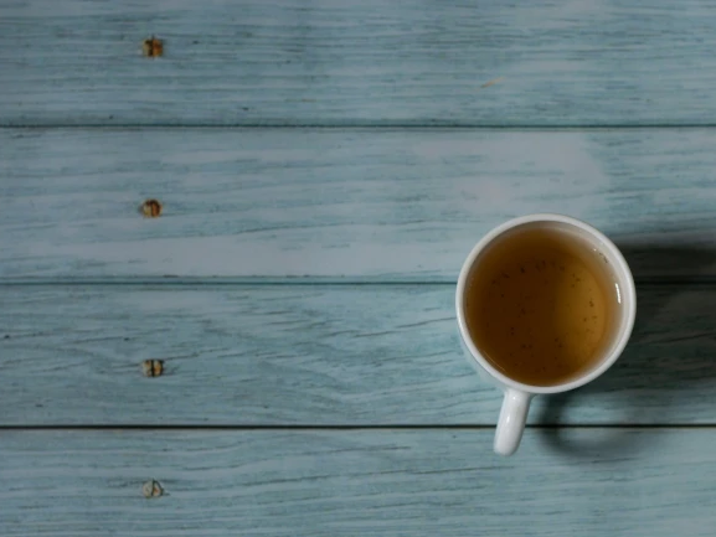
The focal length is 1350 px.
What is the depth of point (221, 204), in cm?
59.6
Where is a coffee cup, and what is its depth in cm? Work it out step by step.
Position in the image: (542, 310)
Endpoints: (498, 452), (572, 218)
Span in the image = sqrt((572 - 498)^2 + (452 - 218)^2) = 245 px
Physical span: about 10.3 cm
Distance from the camera = focal length * physical span / span in the image = 1350 * 10.3 / 245 = 56.8 cm
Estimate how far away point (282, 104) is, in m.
0.598
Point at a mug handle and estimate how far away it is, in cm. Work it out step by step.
Position in the image: (511, 422)
Endpoints: (501, 455), (520, 391)
Span in the image = sqrt((520 - 501)^2 + (455 - 391)^2) = 67 px
Physical span: about 2.7 cm
Distance from the camera = focal length * physical span / span in the image = 1350 * 2.7 / 67 = 54.4 cm
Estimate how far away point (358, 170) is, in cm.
59.7
